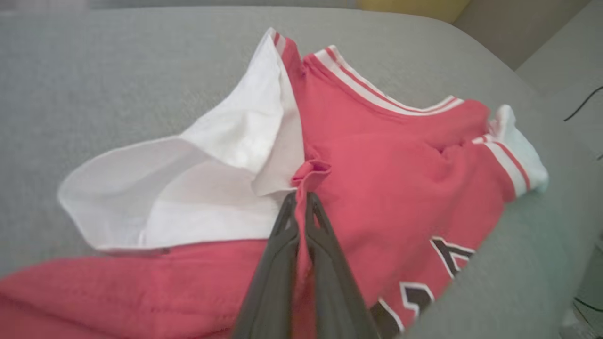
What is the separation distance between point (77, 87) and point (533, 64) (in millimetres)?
1156

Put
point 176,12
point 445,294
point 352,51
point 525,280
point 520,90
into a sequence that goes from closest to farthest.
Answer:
point 445,294 → point 525,280 → point 176,12 → point 352,51 → point 520,90

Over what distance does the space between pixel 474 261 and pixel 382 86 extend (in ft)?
0.641

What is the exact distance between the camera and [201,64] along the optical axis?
0.203 m

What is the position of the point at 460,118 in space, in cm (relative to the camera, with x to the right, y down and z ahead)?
(15.2, -5.8, 21.7)

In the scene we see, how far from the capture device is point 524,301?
182 mm

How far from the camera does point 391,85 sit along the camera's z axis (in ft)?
0.879

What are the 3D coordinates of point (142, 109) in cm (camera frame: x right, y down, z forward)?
(-11.2, -5.0, 16.1)

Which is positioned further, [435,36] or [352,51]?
[435,36]

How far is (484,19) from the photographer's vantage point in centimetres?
63.1

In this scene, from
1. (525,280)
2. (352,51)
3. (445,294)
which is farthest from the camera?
(352,51)

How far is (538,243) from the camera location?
21.6 cm

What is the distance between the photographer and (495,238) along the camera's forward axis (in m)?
0.196

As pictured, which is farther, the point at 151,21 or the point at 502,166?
the point at 151,21

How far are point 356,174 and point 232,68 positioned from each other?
15.4 cm

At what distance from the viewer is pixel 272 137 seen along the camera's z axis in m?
0.129

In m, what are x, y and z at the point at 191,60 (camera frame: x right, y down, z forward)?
(-0.098, -0.106, 0.203)

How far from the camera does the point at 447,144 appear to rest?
0.643 ft

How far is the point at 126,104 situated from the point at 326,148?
0.479 feet

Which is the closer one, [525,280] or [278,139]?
[278,139]

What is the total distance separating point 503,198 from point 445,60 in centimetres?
26.7

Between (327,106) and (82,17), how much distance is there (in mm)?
244

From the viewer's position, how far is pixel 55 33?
18.6cm
